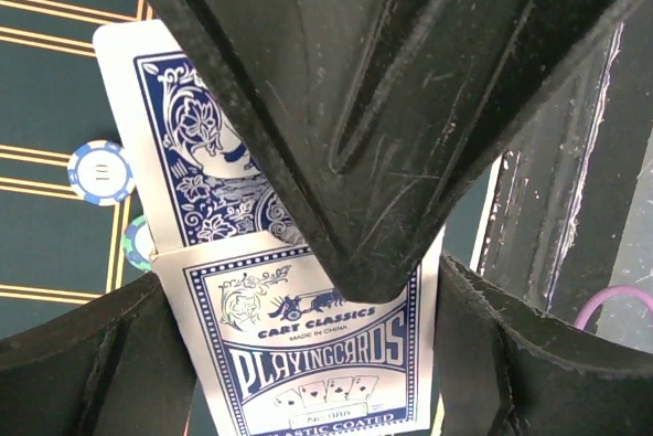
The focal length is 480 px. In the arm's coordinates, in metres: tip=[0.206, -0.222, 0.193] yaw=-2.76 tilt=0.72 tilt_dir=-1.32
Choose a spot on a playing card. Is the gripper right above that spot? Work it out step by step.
Playing card: pixel (338, 384)
Where the gripper would land: (318, 253)
Offset right in the picture ~ 0.004 m
Offset up in the picture ~ -0.028 m
Picture right, in the arm's axes = (cos(yaw), sin(yaw)) = (cos(-2.76), sin(-2.76)) = (-0.928, -0.372)
Picture up, in the arm's axes = (-sin(yaw), cos(yaw)) = (0.372, -0.928)
Move = offset right * picture right + offset up * picture up = 0.004 * (-0.928, -0.372) + (-0.028) * (0.372, -0.928) = (-0.014, 0.024) m
New position = tip + move = (0.206, -0.222) + (-0.014, 0.024) = (0.192, -0.198) m
Distance to move = sqrt((-0.014)**2 + 0.024**2) = 0.028 m
Lined up (within 0.02 m)? 0.028 >= 0.02, so no
